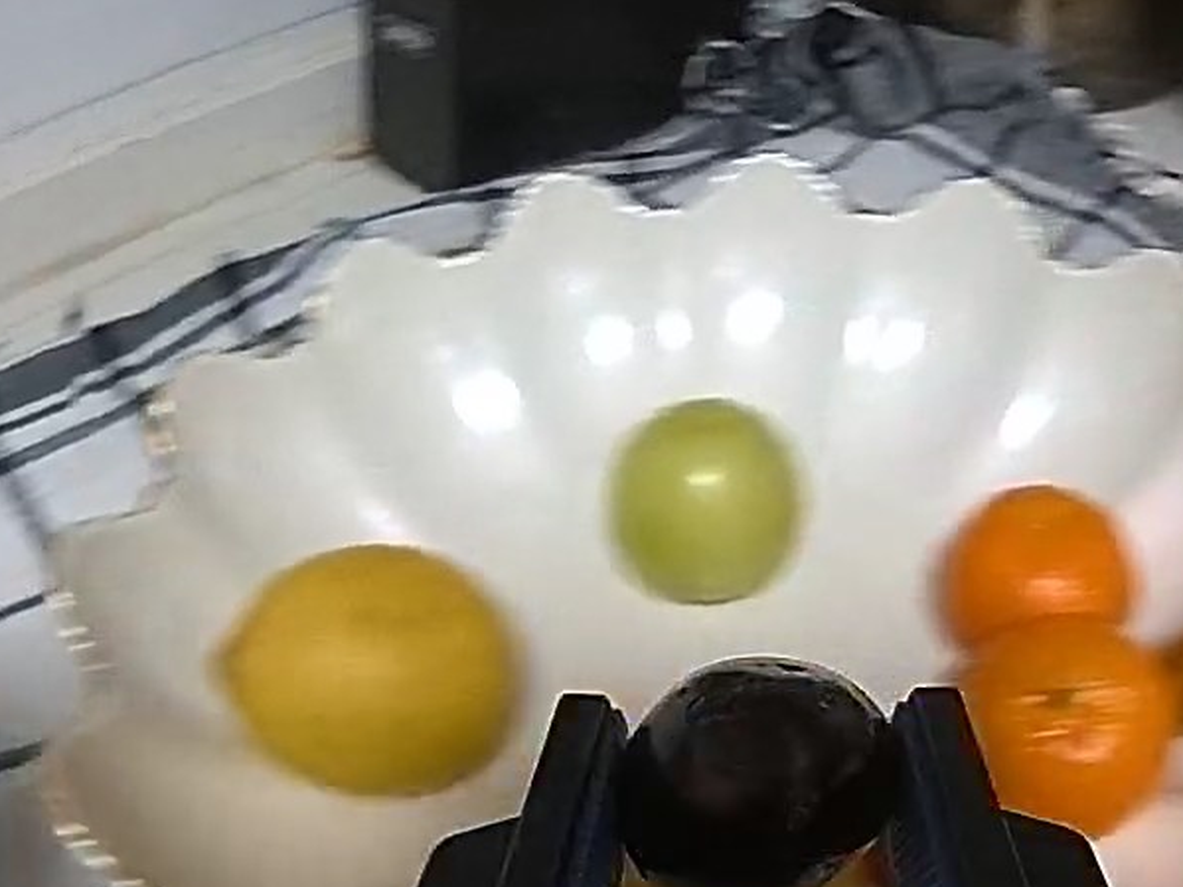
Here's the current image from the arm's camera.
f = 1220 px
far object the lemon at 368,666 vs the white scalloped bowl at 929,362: The white scalloped bowl.
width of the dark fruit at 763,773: 1.1 inches.
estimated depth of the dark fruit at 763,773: 4.4 inches.
